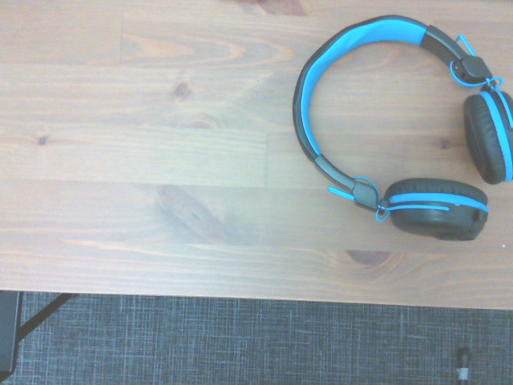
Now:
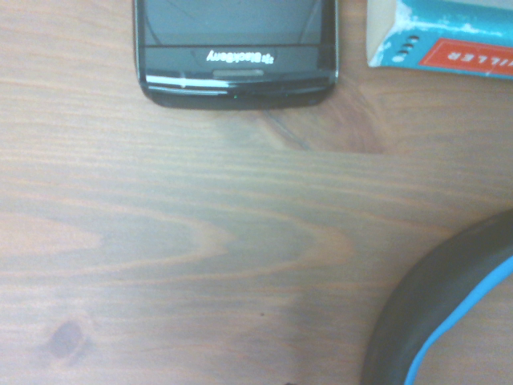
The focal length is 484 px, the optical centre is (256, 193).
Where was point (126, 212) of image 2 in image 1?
[204, 40]
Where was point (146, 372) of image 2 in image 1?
[212, 103]
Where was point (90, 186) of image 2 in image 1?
[190, 30]
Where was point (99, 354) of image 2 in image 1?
[194, 96]
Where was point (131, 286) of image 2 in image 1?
[206, 69]
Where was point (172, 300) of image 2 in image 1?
[222, 75]
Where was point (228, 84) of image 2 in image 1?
out of view
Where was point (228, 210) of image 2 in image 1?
[244, 39]
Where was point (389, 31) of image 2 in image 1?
out of view
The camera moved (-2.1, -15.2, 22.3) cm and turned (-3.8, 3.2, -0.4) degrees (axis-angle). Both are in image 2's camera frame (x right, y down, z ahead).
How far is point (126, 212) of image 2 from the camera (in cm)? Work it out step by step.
In image 1: (204, 40)
Lens distortion: small
Corrected for the turn = (204, 40) rotated by (3.8, -3.2, 0.4) degrees = (176, 2)
Parallax in y = 2 − 212 = -210 px
Pixels from centre = 2 − 193 = -191 px
Depth = (focal length × move down − pixels from centre × move ahead) ÷ parallax = (484 × (-15.2) − (-191) × 22.3) ÷ (-210) = (-7356.8 − (-4259.3)) ÷ (-210) = -3097.5 ÷ (-210) = 14.8 cm
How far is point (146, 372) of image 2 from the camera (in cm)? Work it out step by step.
In image 1: (212, 103)
Lens distortion: small
Corrected for the turn = (212, 103) rotated by (3.8, -3.2, 0.4) degrees = (184, 68)
Parallax in y = 68 − 372 = -304 px
Pixels from centre = 68 − 193 = -125 px
Depth = (focal length × move down − pixels from centre × move ahead) ÷ parallax = (484 × (-15.2) − (-125) × 22.3) ÷ (-304) = (-7356.8 − (-2787.5)) ÷ (-304) = -4569.3 ÷ (-304) = 15.0 cm
